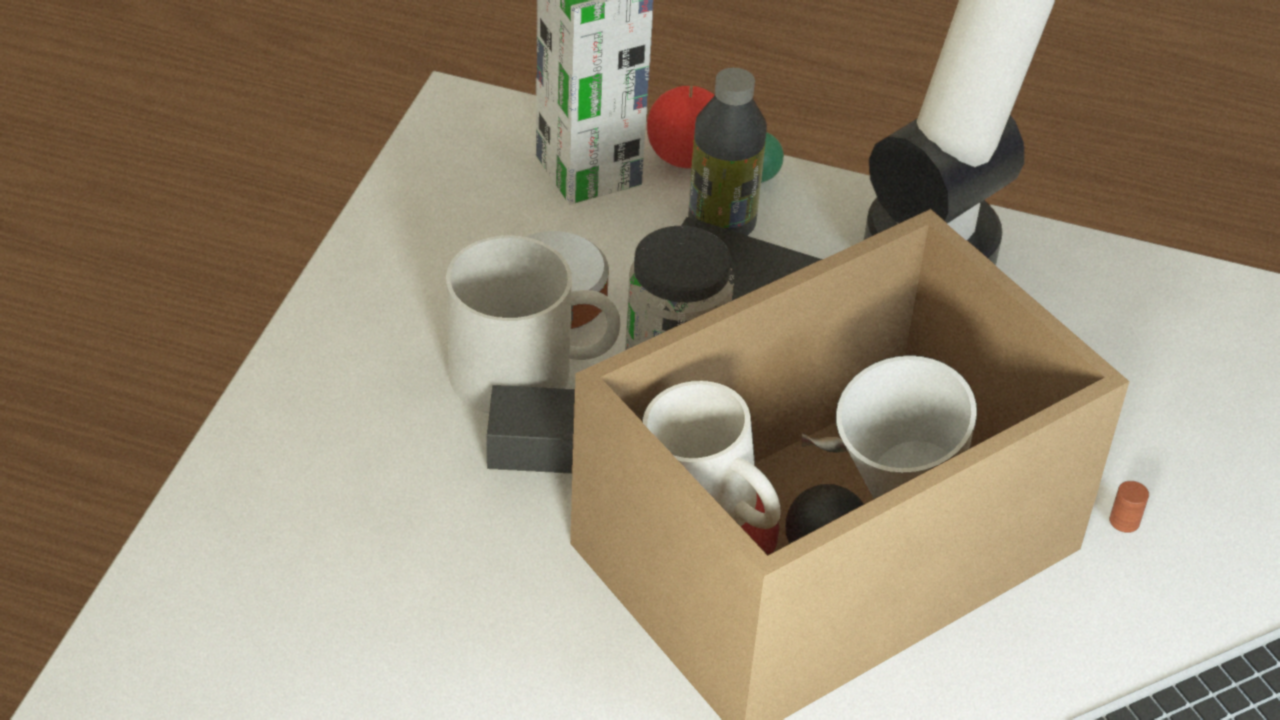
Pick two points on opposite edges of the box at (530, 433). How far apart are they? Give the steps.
True span ≈ 6.0 cm
Edge pixels: (528, 470), (533, 387)
Span in pixels = √((533 - 528)² + (470 - 387)²) = 83 px
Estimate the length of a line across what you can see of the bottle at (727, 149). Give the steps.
True span ≈ 5.5 cm
Edge pixels: (693, 146), (763, 153)
Span in pixels = √((763 - 693)² + (153 - 146)²) = 70 px
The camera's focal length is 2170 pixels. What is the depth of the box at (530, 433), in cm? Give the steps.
Depth = focal length × true span / span in pixels = 2170 × 6.0 / 83 = 156.9 cm
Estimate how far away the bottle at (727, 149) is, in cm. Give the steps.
Depth = focal length × true span / span in pixels = 2170 × 5.5 / 70 = 170.5 cm
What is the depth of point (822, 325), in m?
1.51
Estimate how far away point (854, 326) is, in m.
1.54
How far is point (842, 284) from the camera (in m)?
1.50
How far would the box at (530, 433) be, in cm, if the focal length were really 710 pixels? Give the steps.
Depth = focal length × true span / span in pixels = 710 × 6.0 / 83 = 51.3 cm
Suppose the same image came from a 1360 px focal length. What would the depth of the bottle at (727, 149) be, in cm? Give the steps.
Depth = focal length × true span / span in pixels = 1360 × 5.5 / 70 = 106.9 cm
